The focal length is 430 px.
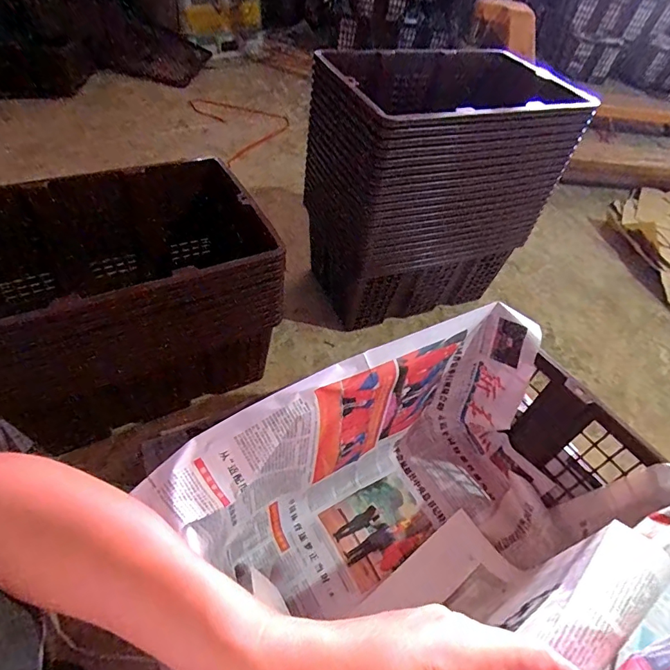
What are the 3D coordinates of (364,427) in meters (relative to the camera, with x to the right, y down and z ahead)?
(0.036, 0.114, 0.536)

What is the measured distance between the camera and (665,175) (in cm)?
159.7

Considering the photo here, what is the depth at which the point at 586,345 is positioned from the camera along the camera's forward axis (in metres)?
1.086

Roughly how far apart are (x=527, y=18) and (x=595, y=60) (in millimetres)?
1076

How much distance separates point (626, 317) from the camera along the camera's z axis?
1.160 metres

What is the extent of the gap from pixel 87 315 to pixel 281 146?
46.11 inches

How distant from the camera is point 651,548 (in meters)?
0.392

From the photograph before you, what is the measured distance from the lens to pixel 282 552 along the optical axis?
1.826 ft

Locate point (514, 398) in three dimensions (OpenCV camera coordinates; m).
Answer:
(0.237, 0.084, 0.573)

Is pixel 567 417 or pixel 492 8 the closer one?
pixel 567 417

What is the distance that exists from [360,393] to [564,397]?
251 mm

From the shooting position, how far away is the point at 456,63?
0.973m

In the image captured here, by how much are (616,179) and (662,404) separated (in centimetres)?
98.3

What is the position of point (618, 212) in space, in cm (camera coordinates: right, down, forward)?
(97.3, -42.0, 148.9)

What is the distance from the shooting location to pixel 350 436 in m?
0.532

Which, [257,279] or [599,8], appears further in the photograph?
[599,8]

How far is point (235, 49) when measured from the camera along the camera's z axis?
208.7cm

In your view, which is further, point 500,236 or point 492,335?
point 500,236

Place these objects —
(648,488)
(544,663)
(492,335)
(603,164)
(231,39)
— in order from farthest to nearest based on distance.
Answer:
(231,39)
(603,164)
(492,335)
(648,488)
(544,663)

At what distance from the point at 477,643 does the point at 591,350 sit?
1.047 m

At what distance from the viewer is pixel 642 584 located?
0.370m

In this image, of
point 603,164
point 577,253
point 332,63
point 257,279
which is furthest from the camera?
point 603,164

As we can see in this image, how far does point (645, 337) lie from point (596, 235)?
43.0cm
